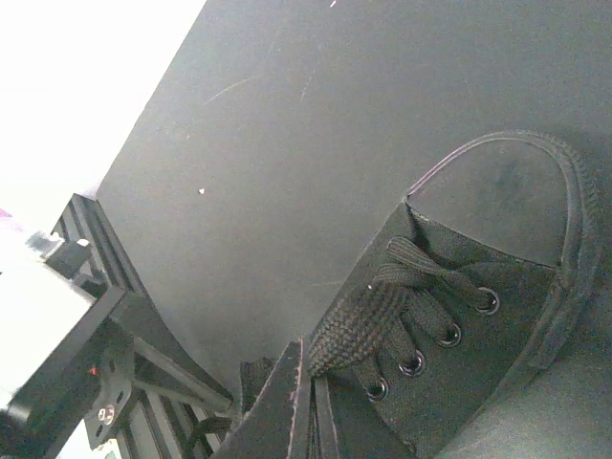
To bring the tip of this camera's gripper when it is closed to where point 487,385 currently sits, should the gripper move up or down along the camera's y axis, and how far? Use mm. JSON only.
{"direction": "down", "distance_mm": 21}

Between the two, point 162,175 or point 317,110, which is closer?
point 317,110

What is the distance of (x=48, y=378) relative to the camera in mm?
157

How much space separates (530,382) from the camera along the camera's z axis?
14.9 cm

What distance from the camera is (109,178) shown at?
20.65 inches

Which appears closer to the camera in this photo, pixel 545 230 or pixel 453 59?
pixel 545 230

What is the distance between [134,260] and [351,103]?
278mm

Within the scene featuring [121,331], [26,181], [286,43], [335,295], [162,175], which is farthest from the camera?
[26,181]

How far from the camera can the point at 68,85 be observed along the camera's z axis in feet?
1.707

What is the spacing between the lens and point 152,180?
0.432 m

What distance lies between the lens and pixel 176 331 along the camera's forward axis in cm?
30.9

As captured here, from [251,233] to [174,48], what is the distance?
0.389 meters

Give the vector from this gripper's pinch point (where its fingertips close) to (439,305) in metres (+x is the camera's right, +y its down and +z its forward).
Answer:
(0.046, -0.007, 0.037)

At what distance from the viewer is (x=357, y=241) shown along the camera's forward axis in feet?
0.739

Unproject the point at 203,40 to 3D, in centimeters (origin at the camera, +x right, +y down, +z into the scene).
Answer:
(-12.6, -24.2, 47.3)

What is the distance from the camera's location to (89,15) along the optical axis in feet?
1.640

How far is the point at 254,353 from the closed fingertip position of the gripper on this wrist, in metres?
0.163

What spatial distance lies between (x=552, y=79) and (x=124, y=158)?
1.619ft

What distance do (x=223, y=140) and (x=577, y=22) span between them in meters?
0.276

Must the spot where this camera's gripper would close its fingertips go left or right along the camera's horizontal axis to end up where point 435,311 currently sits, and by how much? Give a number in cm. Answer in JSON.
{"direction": "right", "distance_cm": 4.5}

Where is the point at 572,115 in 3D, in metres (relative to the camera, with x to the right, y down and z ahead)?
(0.126, -0.054, 0.173)

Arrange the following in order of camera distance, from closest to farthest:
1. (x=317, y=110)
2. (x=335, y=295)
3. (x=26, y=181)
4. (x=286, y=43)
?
(x=335, y=295) < (x=317, y=110) < (x=286, y=43) < (x=26, y=181)

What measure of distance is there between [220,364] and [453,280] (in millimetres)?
189

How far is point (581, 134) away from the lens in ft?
0.550

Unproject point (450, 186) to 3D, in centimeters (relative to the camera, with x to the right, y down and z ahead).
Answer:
(6.2, -1.8, 15.6)

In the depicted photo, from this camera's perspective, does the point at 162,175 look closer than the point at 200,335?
No

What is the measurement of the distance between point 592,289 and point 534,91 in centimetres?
10.2
